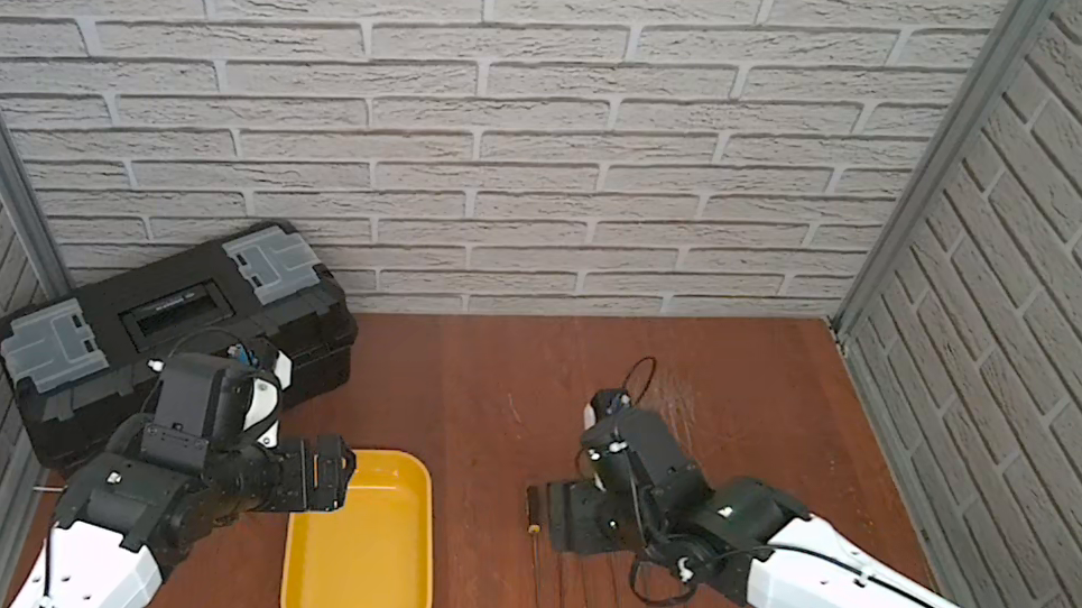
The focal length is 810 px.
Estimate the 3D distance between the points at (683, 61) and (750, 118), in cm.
12.6
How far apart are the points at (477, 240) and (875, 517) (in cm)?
63.4
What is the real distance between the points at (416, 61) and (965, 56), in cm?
64.2
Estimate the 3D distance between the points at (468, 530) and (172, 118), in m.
0.634
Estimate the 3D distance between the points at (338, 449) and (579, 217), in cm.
61.0
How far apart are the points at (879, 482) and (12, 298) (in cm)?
117.7
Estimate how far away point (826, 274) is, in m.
1.208
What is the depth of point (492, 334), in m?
1.223
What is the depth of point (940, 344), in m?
1.060
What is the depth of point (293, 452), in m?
0.678
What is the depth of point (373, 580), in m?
0.946
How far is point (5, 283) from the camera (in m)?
1.080
